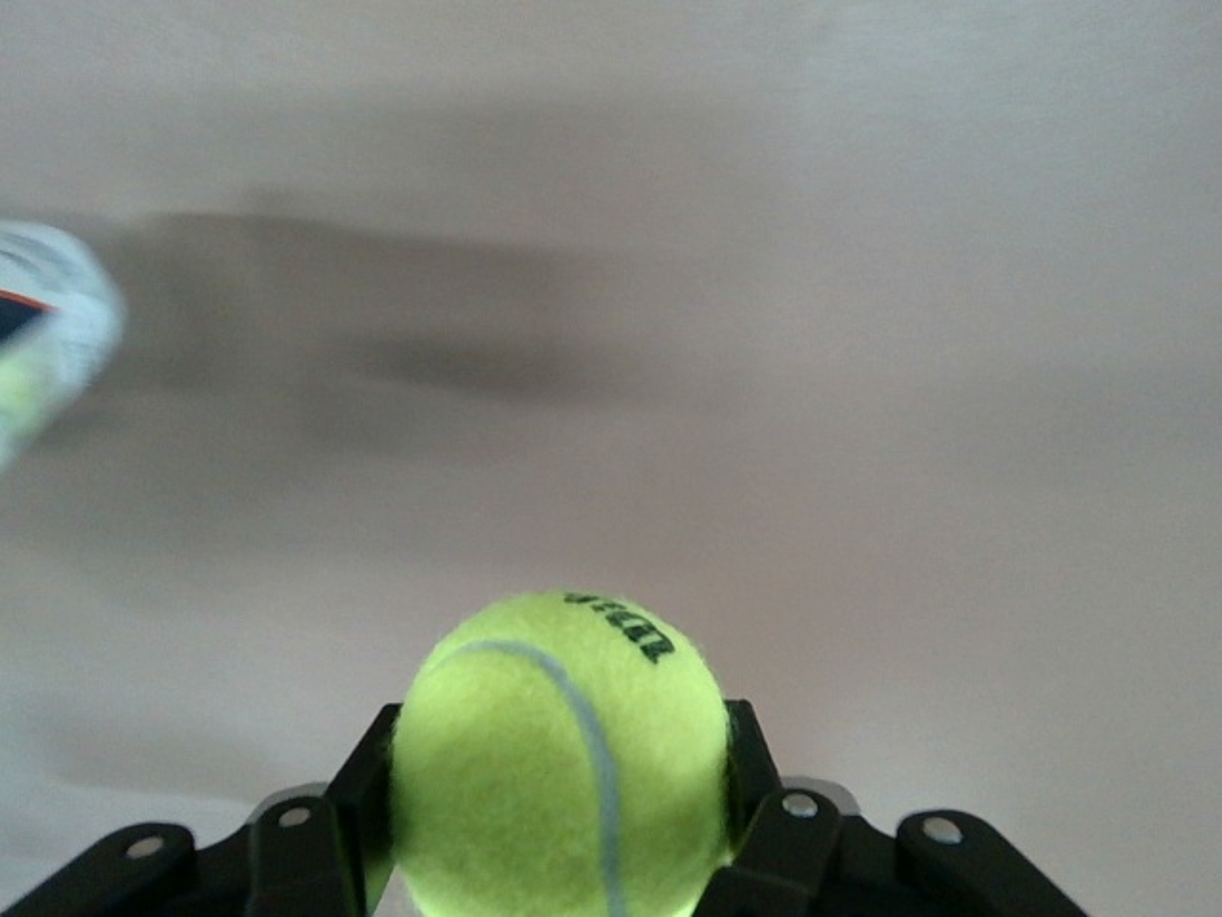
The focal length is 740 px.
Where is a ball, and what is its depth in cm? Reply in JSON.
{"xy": [562, 740], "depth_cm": 11.6}
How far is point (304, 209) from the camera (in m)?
0.36
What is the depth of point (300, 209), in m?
0.36
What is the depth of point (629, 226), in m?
0.34
